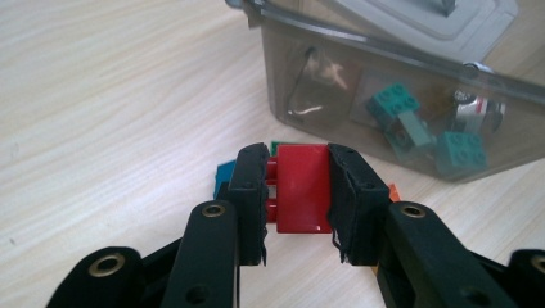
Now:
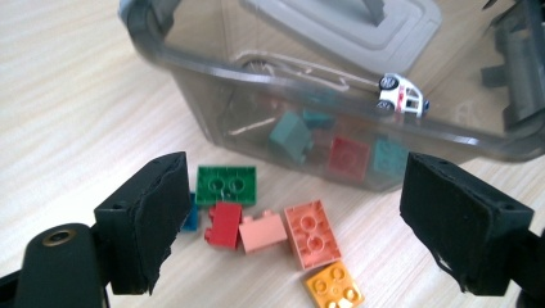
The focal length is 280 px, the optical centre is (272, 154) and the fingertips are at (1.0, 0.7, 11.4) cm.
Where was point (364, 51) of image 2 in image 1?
[433, 41]
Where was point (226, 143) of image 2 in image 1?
[294, 123]
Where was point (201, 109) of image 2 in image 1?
[274, 85]
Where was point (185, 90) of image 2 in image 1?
[268, 58]
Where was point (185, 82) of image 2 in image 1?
[271, 47]
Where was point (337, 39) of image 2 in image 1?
[405, 28]
